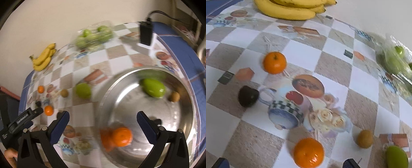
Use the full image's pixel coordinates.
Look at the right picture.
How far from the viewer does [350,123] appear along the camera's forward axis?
200 millimetres

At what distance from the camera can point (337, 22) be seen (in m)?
0.38

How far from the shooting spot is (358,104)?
0.732 feet

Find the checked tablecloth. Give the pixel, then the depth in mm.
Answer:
(211, 127), 145 mm

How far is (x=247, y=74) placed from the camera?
206 mm

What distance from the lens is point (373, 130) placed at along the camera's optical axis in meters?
0.20

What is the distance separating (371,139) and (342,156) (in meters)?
0.05

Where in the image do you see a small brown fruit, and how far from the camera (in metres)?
(364,138), 0.171 metres

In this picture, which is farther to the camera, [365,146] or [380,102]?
[380,102]

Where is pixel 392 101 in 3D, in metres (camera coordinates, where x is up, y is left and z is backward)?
(-0.025, -0.181, -0.253)

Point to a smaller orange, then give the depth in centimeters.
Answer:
(274, 62), 19.8 centimeters

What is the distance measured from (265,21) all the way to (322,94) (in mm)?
234

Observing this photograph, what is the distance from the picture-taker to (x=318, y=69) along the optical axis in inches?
9.56

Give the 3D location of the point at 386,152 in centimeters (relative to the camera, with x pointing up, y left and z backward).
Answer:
(-10.5, -14.0, -18.7)

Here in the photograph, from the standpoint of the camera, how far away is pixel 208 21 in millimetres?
285

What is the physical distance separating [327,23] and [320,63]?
0.584 feet

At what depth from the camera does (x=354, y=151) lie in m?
0.18

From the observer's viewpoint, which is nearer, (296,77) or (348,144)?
(348,144)

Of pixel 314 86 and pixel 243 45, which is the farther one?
pixel 243 45

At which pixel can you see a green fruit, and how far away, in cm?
[396,160], 15.6 cm

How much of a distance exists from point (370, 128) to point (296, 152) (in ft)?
0.45
